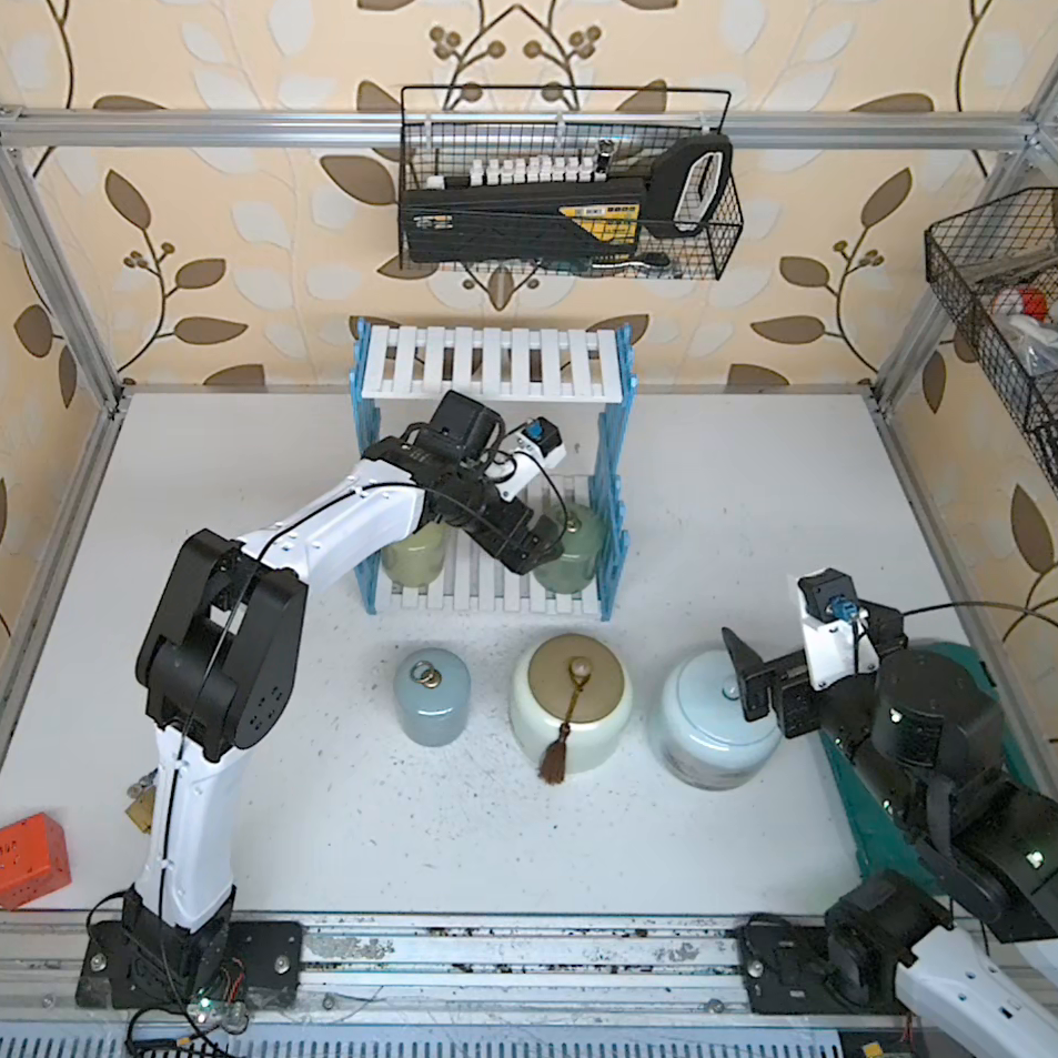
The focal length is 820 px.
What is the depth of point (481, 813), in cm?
84.8
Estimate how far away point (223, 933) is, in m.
0.677
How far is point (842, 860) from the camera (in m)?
0.824
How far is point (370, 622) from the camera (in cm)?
98.8
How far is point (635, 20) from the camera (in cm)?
85.8
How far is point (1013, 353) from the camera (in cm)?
73.4
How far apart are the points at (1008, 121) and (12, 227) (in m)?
1.186
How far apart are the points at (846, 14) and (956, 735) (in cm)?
73.5
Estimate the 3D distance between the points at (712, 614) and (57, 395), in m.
0.938
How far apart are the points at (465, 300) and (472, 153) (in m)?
0.235
